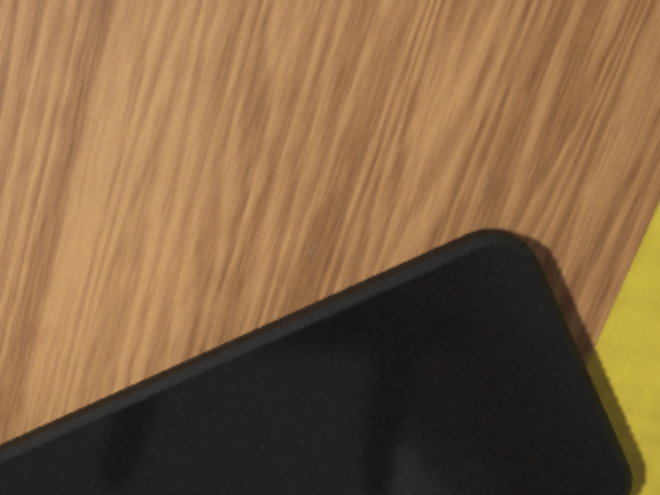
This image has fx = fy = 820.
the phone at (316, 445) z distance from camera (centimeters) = 17.8
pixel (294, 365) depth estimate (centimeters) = 17.3
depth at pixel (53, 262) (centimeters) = 17.5
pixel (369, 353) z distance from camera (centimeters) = 17.3
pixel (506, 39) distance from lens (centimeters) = 16.4
